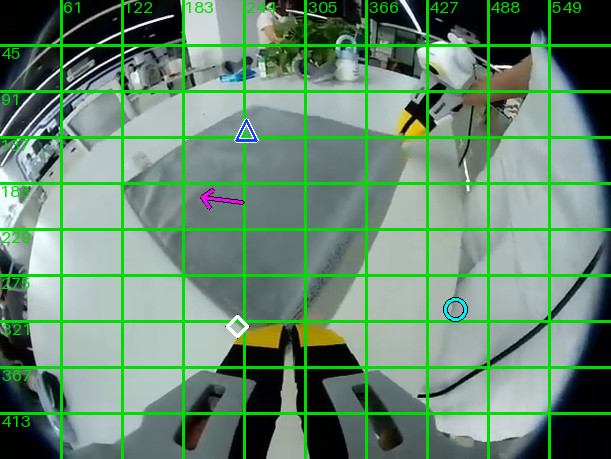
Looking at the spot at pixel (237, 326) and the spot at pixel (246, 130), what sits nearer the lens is the spot at pixel (237, 326).
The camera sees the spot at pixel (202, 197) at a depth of 228 mm.
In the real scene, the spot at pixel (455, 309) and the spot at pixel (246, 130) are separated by 403 mm, point to point.
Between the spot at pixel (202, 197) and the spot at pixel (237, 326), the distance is 161 mm.
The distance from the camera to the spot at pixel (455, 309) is 135 mm.
